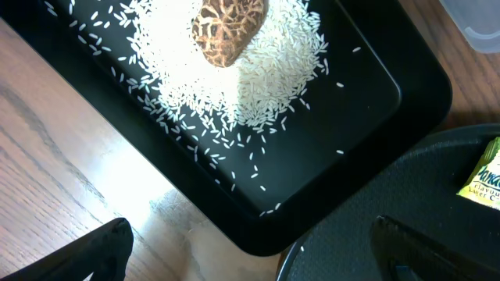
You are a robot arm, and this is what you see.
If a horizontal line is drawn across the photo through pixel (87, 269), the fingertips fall above it.
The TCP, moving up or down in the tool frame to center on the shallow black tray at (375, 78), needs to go 1.1 inches up.
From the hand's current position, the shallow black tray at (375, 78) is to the right.
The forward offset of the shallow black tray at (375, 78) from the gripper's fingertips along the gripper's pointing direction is 5.3 inches.
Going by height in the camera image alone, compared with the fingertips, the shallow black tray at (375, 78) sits higher.
